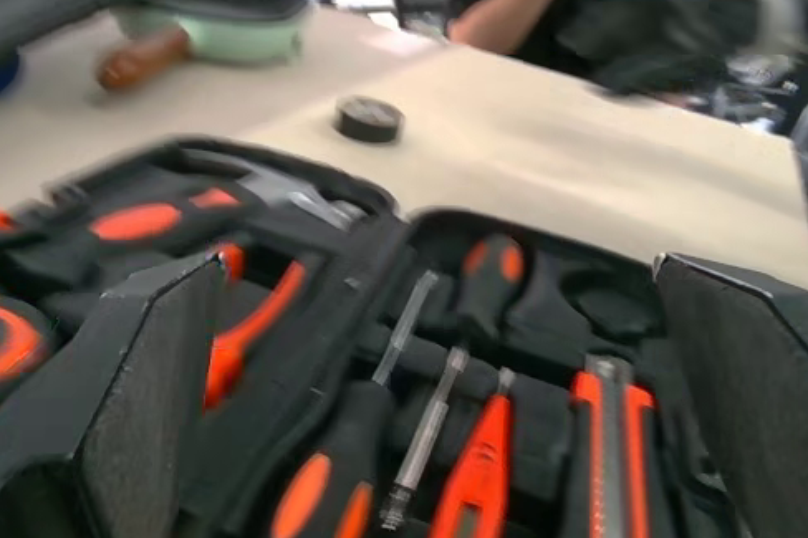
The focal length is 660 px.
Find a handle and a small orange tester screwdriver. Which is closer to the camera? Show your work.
Handle: pixel (153, 53), depth ≈ 50.3 cm
Small orange tester screwdriver: pixel (469, 517), depth ≈ 18.9 cm
Compare the depths: 18.9 < 50.3
Closer to the camera: small orange tester screwdriver
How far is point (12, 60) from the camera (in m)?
0.434
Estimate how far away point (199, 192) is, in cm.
32.2
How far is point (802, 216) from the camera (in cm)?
51.8
